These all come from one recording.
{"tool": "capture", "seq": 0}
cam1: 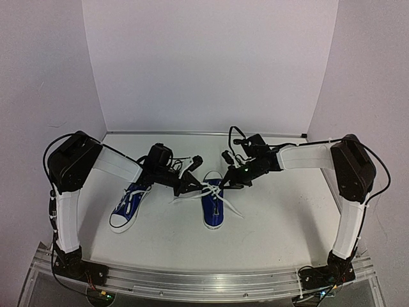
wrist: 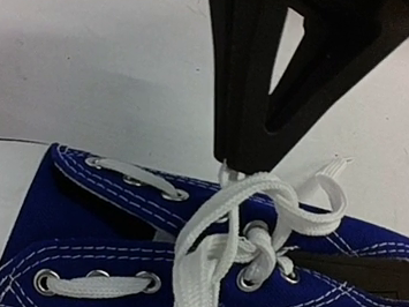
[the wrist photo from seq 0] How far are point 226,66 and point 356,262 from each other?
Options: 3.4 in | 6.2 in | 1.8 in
3.4 in
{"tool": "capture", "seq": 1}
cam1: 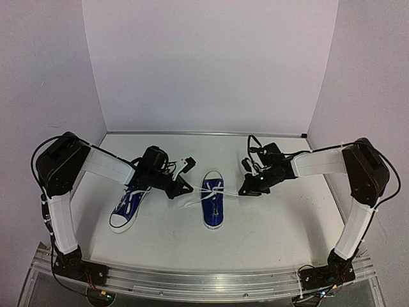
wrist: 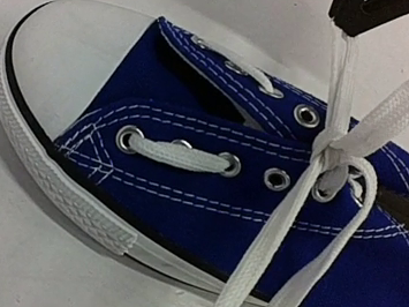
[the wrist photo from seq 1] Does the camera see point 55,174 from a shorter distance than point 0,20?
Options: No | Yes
Yes
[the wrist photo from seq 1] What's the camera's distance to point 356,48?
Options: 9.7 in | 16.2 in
9.7 in
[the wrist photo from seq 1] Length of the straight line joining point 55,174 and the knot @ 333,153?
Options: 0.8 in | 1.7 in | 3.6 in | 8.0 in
3.6 in
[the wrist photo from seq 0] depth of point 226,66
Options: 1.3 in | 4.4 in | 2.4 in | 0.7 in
4.4 in
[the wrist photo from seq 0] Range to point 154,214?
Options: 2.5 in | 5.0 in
5.0 in
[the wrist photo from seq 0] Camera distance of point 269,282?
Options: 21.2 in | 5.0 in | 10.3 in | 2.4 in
5.0 in
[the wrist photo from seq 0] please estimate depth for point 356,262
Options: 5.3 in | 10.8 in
5.3 in
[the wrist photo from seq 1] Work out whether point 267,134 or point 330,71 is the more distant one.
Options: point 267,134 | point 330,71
point 330,71
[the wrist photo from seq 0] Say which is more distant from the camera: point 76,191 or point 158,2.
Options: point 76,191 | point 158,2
point 158,2
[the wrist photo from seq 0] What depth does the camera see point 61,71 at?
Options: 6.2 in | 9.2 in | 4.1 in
9.2 in
